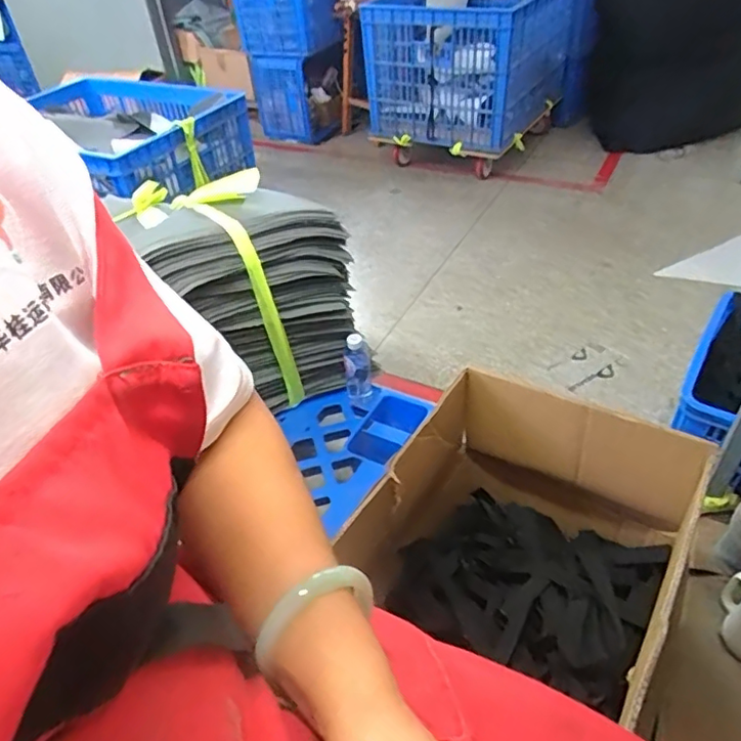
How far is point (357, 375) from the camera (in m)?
1.30
